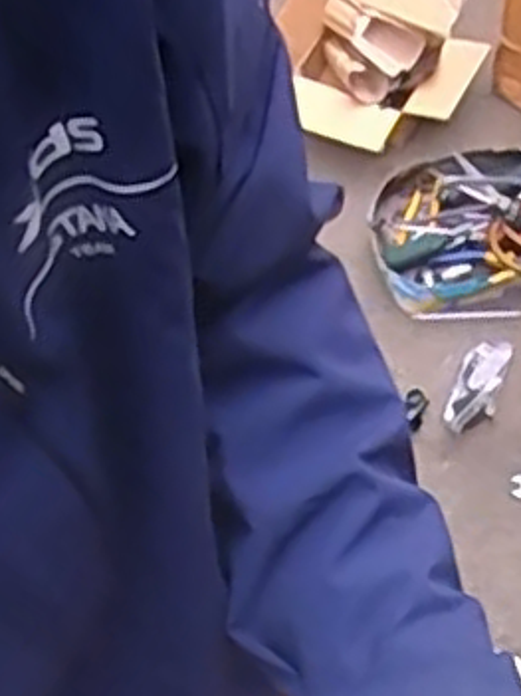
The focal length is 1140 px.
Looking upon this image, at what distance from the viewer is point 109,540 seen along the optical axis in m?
0.387

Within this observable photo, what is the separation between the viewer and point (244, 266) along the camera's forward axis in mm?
451

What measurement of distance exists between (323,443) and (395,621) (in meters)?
0.075

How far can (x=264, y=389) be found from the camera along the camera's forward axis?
0.449 metres

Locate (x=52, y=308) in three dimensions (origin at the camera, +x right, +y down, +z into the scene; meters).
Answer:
(-0.059, -0.010, 0.339)

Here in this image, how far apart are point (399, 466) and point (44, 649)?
6.78 inches

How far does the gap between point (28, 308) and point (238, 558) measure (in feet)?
0.494

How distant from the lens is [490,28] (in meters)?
1.831

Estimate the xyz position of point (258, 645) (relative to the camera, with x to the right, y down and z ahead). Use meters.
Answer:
(-0.001, 0.118, 0.444)

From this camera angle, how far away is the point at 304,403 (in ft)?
1.473

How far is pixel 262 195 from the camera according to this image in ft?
1.478

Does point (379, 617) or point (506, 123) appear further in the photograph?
point (506, 123)

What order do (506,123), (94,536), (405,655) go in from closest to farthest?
(94,536), (405,655), (506,123)

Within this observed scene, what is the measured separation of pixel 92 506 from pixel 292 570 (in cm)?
9.7

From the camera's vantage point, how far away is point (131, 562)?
40.4 centimetres

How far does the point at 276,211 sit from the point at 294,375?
0.063 metres

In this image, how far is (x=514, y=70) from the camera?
1.743 m

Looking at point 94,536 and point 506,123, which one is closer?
point 94,536

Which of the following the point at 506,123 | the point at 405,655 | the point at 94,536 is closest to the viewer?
the point at 94,536

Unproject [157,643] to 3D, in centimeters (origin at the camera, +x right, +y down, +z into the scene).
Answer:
(-4.1, 11.6, 44.4)

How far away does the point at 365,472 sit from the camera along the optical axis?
44.1 centimetres

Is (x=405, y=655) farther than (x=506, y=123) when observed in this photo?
No

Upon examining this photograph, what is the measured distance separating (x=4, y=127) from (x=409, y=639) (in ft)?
0.770
